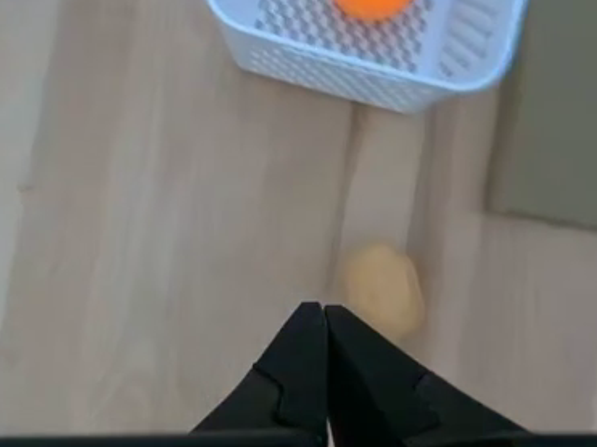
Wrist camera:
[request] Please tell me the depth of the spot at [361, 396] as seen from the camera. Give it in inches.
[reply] 2.9
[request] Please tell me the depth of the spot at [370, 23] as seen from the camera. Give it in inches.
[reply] 13.1
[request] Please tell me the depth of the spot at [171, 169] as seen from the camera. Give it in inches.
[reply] 12.5
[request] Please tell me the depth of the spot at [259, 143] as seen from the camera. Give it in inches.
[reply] 12.8
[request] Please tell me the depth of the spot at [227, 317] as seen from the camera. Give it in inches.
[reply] 12.5
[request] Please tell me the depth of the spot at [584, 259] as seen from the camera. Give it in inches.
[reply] 13.7
